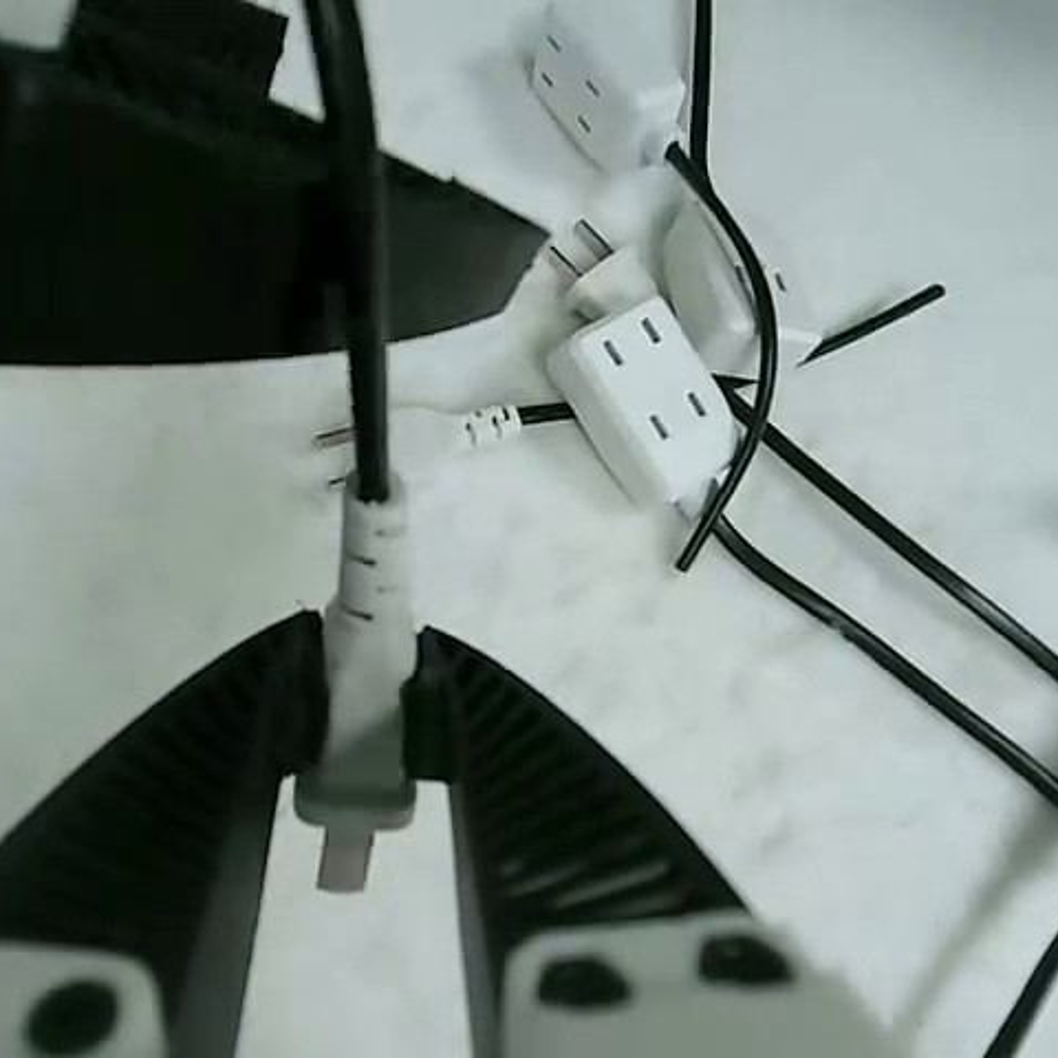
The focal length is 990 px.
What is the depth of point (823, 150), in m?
0.312
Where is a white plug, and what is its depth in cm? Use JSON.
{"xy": [602, 82], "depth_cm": 28.4}
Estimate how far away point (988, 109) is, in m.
0.326
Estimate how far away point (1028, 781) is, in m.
0.243
